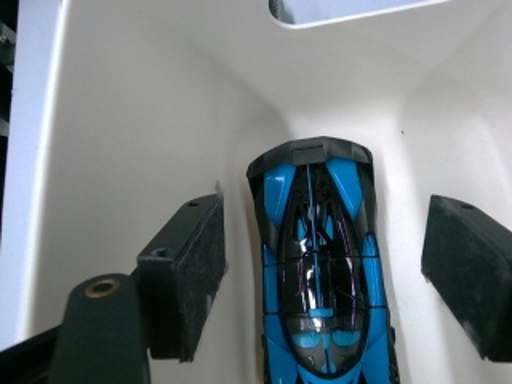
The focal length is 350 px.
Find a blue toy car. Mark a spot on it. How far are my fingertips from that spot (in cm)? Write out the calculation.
Where the fingertips would meet: at (318, 212), depth ≈ 11.2 cm
Blue toy car: at (327, 338), depth ≈ 16.9 cm
Ahead = object depth - fingertip depth = 16.9 - 11.2 = 5.7 cm
Right of the fingertips ≈ 0.9 cm
Down from the fingertips ≈ 6.5 cm
Straight-line distance = √(ahead² + right² + down²) = √(5.7² + 0.9² + 6.5²) = 8.7 cm
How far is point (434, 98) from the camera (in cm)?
22.4
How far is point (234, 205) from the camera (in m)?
0.224
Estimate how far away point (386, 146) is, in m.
0.221
